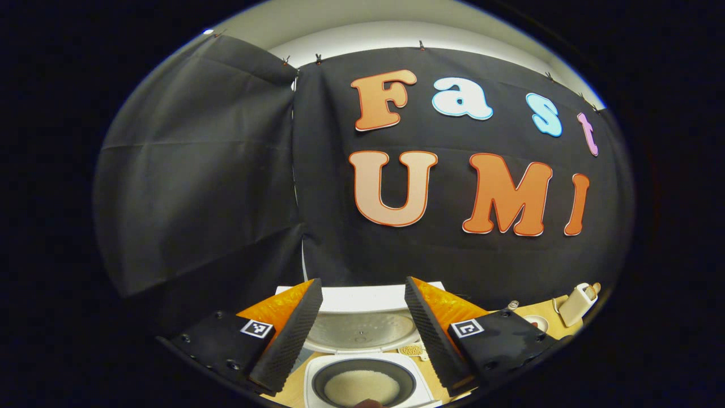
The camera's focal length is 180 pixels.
lens-to-spot at pixel (317, 296) distance (cm): 13.1
the spot at pixel (394, 114) distance to camera (cm): 59.0
the spot at pixel (406, 184) camera depth (cm): 62.7
nearer to lens (the spot at pixel (273, 83) / the spot at pixel (431, 329)): spot at pixel (431, 329)
the spot at pixel (372, 255) depth from viewpoint (cm): 73.7
the spot at pixel (333, 177) observed depth (cm): 76.2
range the spot at pixel (372, 255) to the spot at pixel (333, 177) (cm): 41.7
